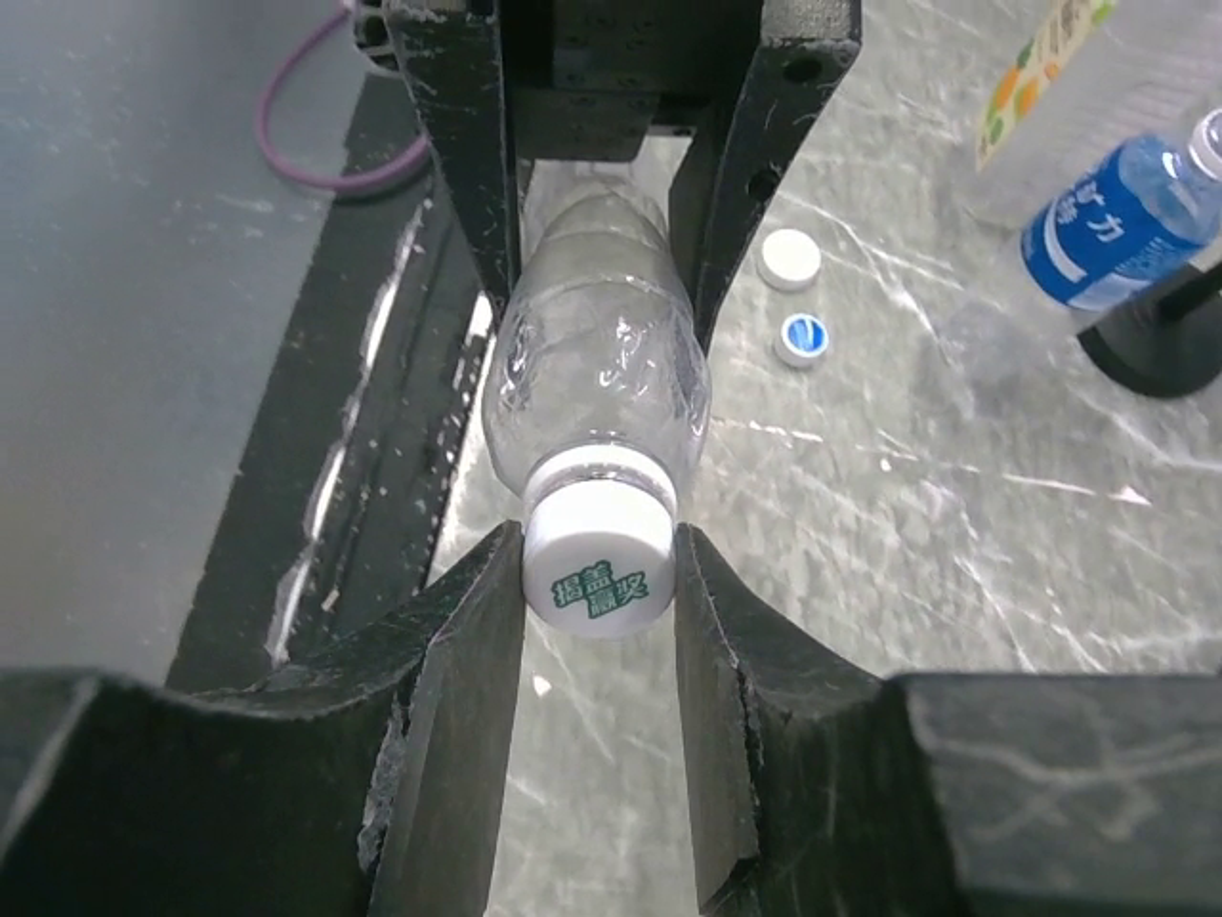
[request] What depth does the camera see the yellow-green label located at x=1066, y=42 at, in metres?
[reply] 0.426 metres
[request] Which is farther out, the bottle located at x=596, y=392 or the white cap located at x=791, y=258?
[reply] the white cap
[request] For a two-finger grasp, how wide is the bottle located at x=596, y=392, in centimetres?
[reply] 5.1 centimetres
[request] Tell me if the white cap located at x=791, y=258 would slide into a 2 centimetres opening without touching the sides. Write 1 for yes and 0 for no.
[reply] 0
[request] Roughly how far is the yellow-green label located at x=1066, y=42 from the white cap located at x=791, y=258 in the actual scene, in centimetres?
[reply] 19.2 centimetres
